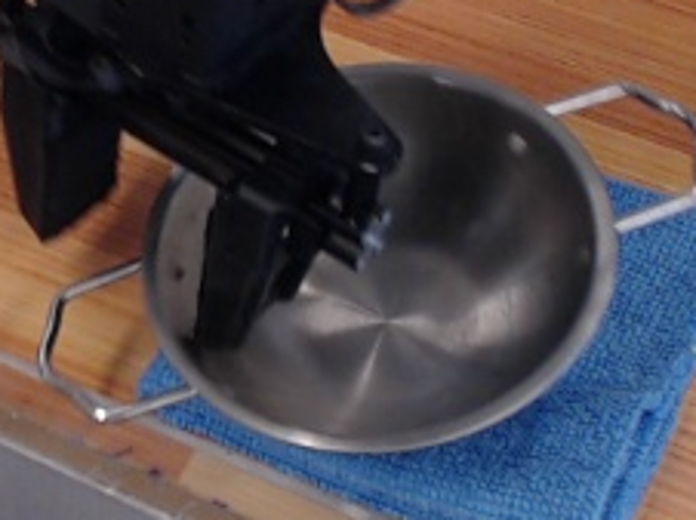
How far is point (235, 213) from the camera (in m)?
0.370
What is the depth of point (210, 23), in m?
0.355
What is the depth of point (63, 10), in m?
0.383
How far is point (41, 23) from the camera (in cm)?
39.6
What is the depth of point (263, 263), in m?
0.373
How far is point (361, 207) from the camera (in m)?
0.365
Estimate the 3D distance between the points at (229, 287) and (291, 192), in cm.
2.9
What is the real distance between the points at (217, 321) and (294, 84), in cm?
5.7
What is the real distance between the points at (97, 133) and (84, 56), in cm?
2.7
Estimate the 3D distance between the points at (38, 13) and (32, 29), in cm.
0.4
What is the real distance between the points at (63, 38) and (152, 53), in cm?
3.3
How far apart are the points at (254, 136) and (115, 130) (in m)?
0.051
